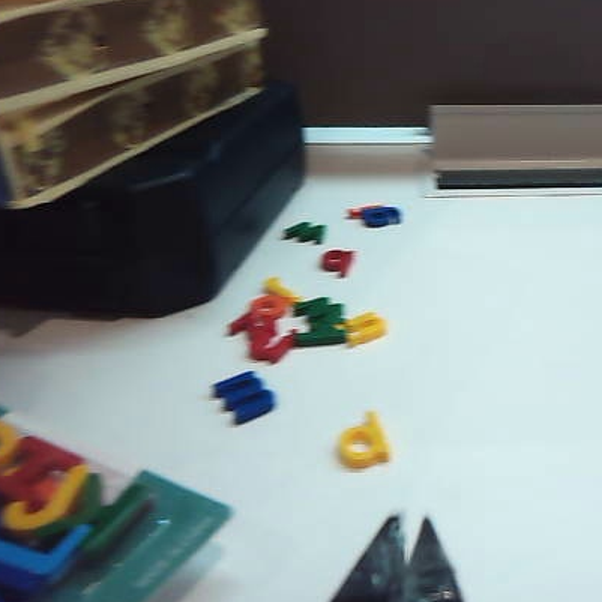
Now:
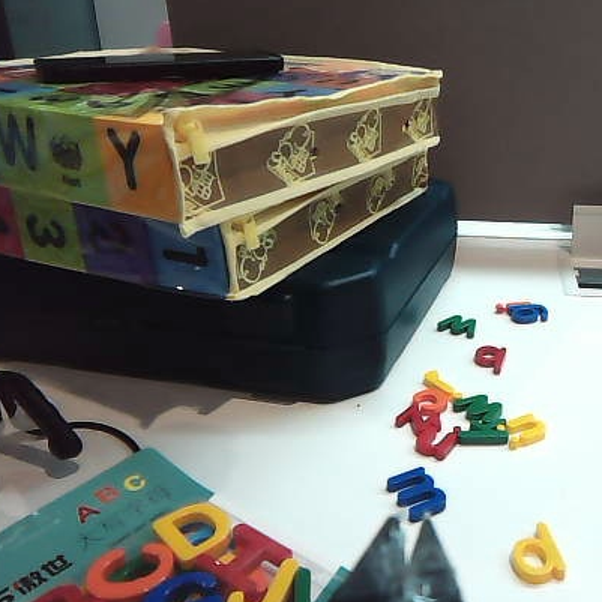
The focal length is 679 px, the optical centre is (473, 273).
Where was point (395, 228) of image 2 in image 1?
[218, 129]
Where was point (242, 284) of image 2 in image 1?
[28, 191]
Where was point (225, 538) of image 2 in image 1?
[9, 451]
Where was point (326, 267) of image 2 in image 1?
[133, 171]
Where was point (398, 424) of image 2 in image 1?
[231, 331]
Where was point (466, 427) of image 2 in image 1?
[305, 329]
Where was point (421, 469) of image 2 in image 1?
[250, 372]
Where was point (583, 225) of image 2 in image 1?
[441, 127]
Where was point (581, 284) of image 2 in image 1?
[439, 186]
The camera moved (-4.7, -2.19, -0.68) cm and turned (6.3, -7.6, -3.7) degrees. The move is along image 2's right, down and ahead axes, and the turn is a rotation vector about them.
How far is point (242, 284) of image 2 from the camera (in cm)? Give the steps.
Same point in image 1: (28, 191)
Lens distortion: small
Without the rotation = (28, 191) rotated by (-6.3, 7.6, 3.7) degrees = (154, 246)
Parallax in x = 154 − 242 = -88 px
Pixels from centre = 154 − 473 = -319 px
Depth = (focal length × move right − pixels from centre × move ahead) ÷ parallax = (679 × (-4.7) − (-319) × (-0.68)) ÷ (-88) = (-3191.3 − 216.92) ÷ (-88) = -3408.22 ÷ (-88) = 38.7 cm
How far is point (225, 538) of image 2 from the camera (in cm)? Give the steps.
Same point in image 1: (9, 451)
Lens distortion: small
Without the rotation = (9, 451) rotated by (-6.3, 7.6, 3.7) degrees = (107, 489)
Parallax in x = 107 − 225 = -118 px
Pixels from centre = 107 − 473 = -366 px
Depth = (focal length × move right − pixels from centre × move ahead) ÷ parallax = (679 × (-4.7) − (-366) × (-0.68)) ÷ (-118) = (-3191.3 − 248.88) ÷ (-118) = -3440.18 ÷ (-118) = 29.2 cm
